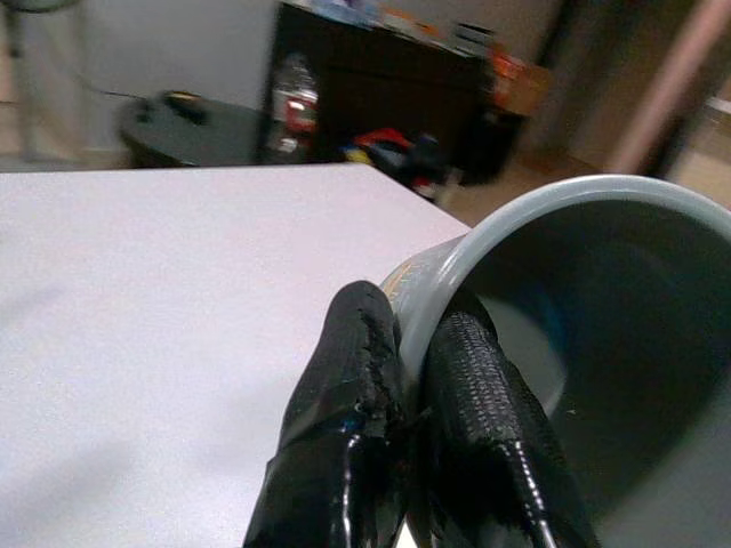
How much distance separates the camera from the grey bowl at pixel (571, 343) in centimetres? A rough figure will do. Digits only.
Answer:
14
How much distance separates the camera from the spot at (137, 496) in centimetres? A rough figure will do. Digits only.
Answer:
24
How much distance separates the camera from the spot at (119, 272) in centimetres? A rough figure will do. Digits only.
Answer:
38
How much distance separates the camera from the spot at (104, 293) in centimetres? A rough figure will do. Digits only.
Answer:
35
